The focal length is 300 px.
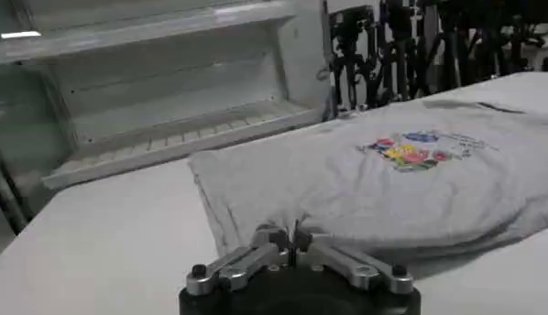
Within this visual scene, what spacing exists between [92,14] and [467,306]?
140.8cm

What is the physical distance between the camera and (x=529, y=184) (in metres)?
0.330

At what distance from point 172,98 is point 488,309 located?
128.8 cm

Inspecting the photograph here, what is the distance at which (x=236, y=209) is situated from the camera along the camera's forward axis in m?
0.390

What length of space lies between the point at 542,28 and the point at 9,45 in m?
2.392

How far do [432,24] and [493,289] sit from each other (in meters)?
1.615

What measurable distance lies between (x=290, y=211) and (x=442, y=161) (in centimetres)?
22.7

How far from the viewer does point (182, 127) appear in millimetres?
1197

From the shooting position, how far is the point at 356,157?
0.477 meters

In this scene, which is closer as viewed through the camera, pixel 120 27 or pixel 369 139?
pixel 369 139

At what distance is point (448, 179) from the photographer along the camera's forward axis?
0.366 metres

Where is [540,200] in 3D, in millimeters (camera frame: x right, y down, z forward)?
(265, 43, 300)

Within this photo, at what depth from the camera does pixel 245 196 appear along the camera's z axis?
420 mm

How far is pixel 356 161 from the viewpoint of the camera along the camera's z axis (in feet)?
1.524

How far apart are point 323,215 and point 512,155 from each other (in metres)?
0.275

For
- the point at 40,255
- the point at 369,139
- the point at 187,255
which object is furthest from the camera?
the point at 369,139

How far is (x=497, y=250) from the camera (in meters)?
0.250

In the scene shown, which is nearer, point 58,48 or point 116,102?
point 58,48

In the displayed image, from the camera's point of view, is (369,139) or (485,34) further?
(485,34)

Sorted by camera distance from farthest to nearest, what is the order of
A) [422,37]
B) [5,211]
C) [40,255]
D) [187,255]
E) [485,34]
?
[422,37] > [485,34] > [5,211] > [40,255] > [187,255]

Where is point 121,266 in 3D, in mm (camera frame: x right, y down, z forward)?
(-162, 116, 316)

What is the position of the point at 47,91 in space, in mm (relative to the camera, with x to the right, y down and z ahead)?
(-851, -249, 1122)

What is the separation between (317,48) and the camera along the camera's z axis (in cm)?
135.2
